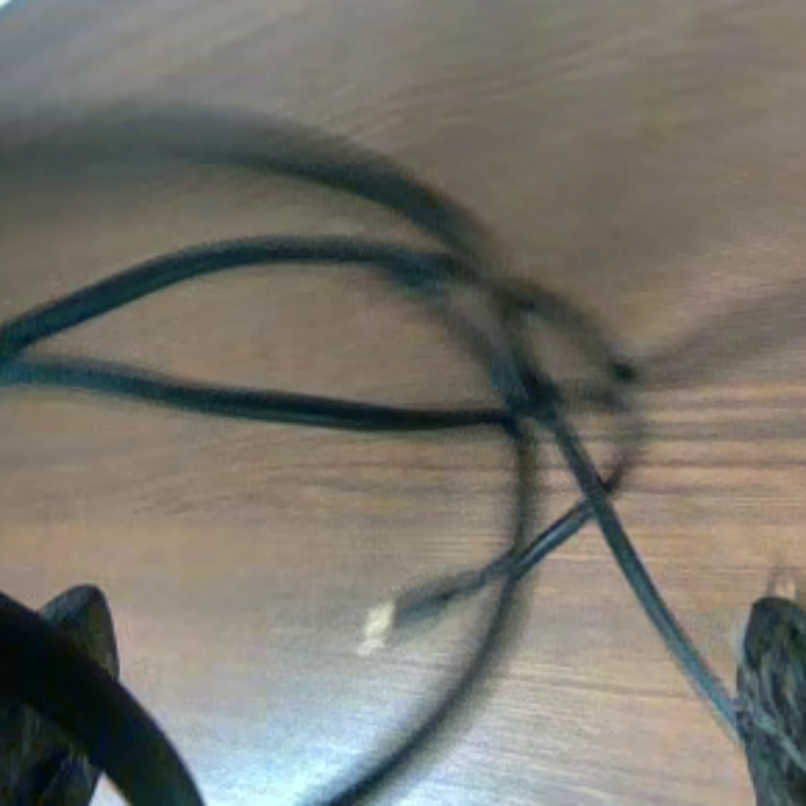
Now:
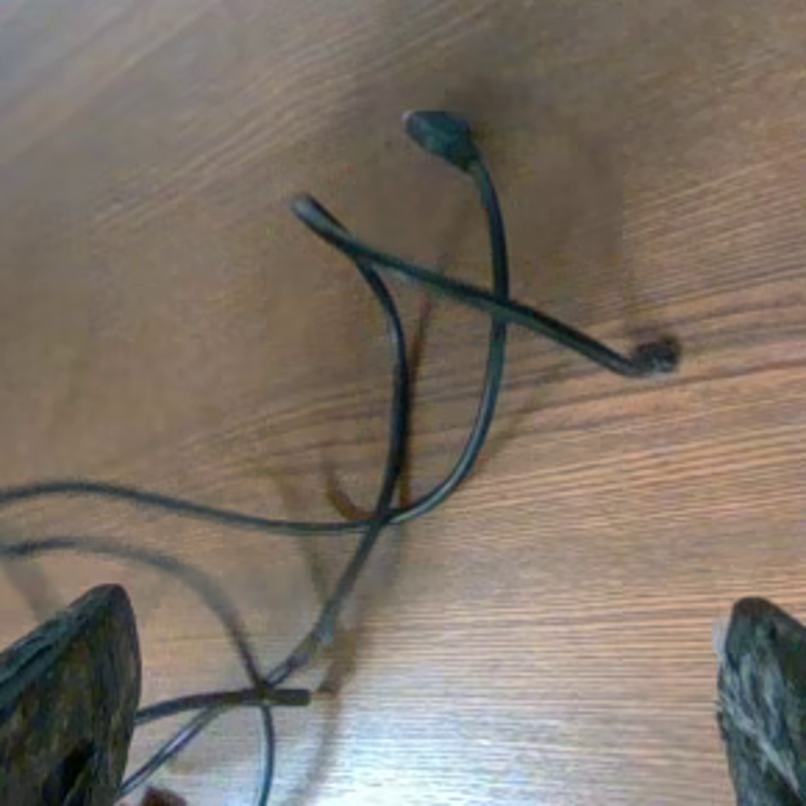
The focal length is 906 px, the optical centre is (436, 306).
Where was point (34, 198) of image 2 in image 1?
[102, 159]
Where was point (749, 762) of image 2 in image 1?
on the gripper
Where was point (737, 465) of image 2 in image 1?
out of view
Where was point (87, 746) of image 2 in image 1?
on the gripper
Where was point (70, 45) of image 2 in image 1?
[162, 12]
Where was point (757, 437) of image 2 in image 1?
out of view
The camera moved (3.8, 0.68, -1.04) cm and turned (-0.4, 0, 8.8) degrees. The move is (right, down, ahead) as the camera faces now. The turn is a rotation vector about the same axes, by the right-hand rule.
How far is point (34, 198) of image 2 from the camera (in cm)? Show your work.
In image 1: (102, 159)
Lens distortion: small
Without the rotation = (102, 159) rotated by (0.4, 0, -8.8) degrees = (83, 205)
Parallax in x = 83 - 34 = 49 px
Pixels from centre = 83 - 436 = -353 px
Depth = (focal length * move right - pixels from centre * move ahead) / parallax = (906 * 3.8 - (-353) * (-1.04)) / 49 = (3442.8 - 367.12) / 49 = 3075.68 / 49 = 62.8 cm
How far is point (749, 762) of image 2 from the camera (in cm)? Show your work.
In image 1: it moves with the camera, so can't triangulate
Depth by eye: about 8.7 cm
